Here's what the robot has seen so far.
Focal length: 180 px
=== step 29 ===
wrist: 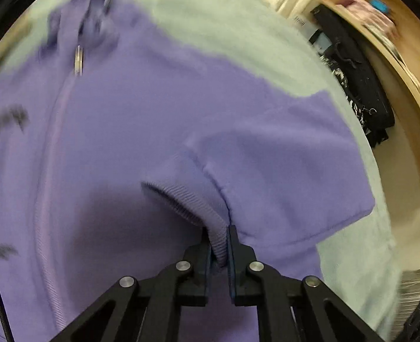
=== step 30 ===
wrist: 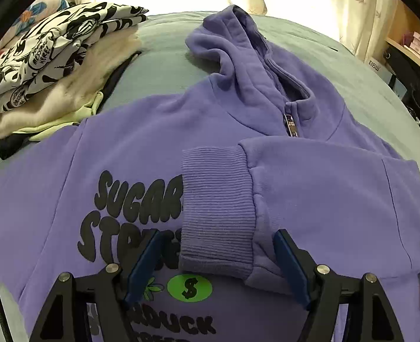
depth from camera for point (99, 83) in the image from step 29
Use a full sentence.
The estimated depth of point (99, 83) in the image from step 29 from the camera is 0.151 metres.
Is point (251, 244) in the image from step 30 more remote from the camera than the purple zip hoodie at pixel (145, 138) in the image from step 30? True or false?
false
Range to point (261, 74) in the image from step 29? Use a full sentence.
The range from the camera to point (261, 74) in the image from step 29 is 0.263 metres.
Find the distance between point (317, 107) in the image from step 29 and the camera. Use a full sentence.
From the look of it, point (317, 107) in the image from step 29 is 0.201 metres from the camera.
